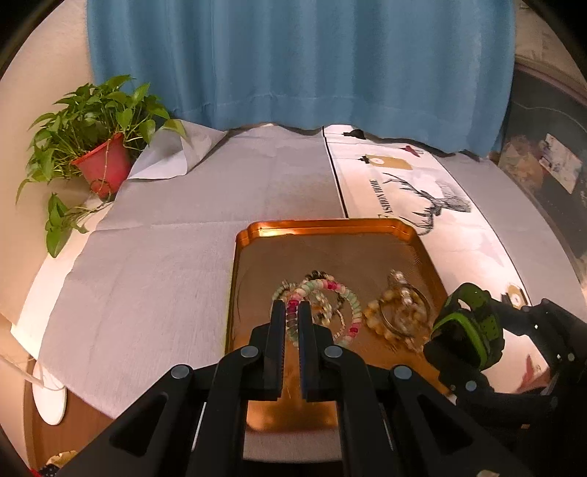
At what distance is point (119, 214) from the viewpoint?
37.6 centimetres

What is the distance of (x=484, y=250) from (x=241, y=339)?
40.5cm

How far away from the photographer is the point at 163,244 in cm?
31.4

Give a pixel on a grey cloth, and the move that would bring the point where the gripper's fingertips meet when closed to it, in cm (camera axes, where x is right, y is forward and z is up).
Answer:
(183, 239), offset (-16.6, 18.9, 5.0)

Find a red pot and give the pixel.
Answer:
(99, 165)

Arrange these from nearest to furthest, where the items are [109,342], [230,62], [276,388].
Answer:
[276,388] < [109,342] < [230,62]

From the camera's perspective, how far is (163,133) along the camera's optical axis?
1.347ft

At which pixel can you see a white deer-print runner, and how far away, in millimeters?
(433, 202), 371 millimeters

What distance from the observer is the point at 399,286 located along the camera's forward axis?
0.819ft

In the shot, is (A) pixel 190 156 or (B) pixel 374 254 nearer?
(B) pixel 374 254

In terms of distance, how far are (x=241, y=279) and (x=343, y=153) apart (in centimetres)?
39.7

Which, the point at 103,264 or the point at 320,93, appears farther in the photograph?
the point at 320,93

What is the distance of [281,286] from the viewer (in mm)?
262

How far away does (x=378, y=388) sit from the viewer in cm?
6.1

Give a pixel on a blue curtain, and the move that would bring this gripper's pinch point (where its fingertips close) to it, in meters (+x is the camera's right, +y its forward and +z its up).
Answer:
(294,62), offset (0.005, 0.290, 0.497)

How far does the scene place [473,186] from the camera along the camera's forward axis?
0.428 meters

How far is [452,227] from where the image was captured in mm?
325

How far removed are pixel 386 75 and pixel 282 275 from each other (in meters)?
0.529

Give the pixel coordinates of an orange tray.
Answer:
(330, 226)

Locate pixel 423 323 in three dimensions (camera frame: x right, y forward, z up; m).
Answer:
(0.150, 0.216, -0.085)

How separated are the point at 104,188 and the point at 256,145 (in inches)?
15.93

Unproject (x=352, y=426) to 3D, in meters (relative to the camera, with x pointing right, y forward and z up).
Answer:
(0.015, 0.043, -0.045)
